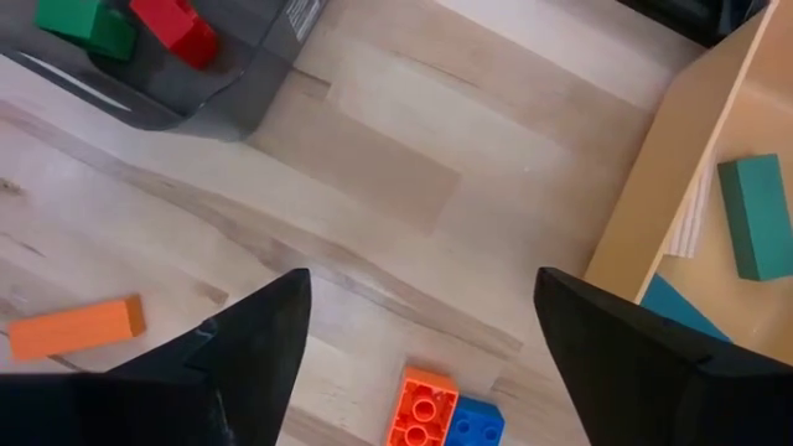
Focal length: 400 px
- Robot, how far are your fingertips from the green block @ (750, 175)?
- It's 23.5 cm.
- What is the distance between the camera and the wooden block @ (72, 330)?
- The depth is 23.8 cm.
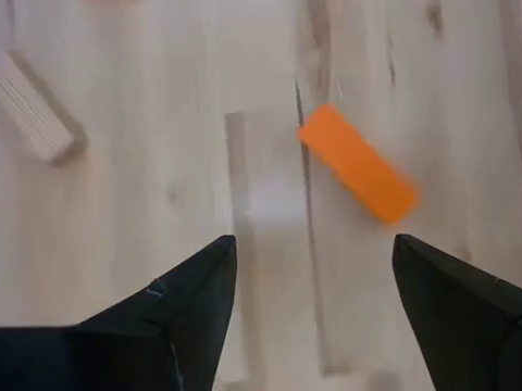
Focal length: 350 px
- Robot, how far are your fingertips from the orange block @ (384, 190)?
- It's 9.0 cm.
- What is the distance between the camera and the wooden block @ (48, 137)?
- The depth is 21.4 cm.
